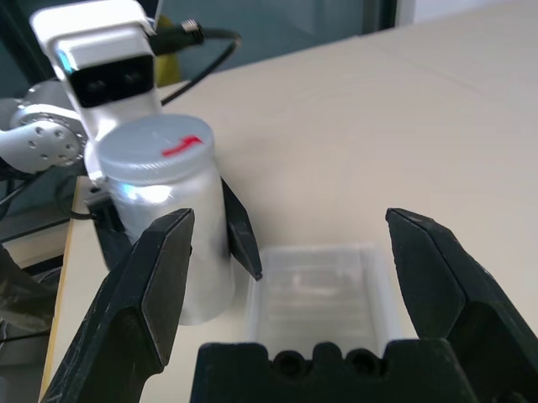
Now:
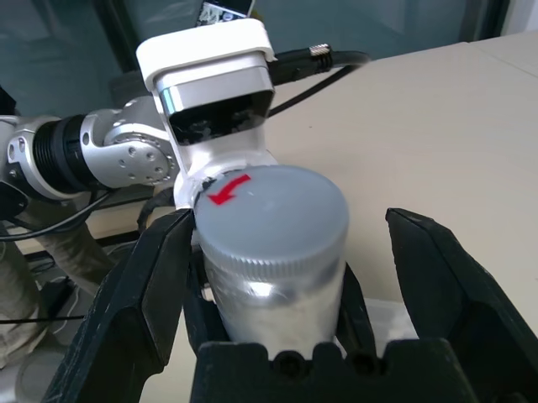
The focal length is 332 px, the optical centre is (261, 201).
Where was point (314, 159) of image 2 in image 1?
[233, 145]
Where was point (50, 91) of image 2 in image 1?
out of view
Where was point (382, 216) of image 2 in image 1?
[295, 184]
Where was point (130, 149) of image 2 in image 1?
[38, 129]
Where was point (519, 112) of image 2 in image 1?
[402, 90]
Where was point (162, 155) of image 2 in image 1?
[72, 133]
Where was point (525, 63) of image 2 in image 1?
[406, 51]
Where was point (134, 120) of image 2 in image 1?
[39, 101]
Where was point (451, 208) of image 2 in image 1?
[352, 170]
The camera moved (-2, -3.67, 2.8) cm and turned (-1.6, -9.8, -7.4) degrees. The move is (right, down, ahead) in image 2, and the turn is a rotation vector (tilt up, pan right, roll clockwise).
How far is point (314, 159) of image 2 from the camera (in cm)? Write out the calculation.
Same point in image 1: (233, 145)
Lens distortion: small
Without the rotation = (233, 145) rotated by (1.6, 9.8, 7.4) degrees = (298, 136)
Disparity in y = 136 - 159 = -23 px
Pixels from centre = 136 - 201 = -65 px
Depth = (focal length * move down - pixels from centre * move ahead) / disparity = (332 * (-3.67) - (-65) * 2.8) / (-23) = (-1218.44 - (-182)) / (-23) = -1036.44 / (-23) = 45.1 cm
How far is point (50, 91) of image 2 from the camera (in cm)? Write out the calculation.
Same point in image 1: out of view, so can't triangulate
Estimated depth: about 99.6 cm
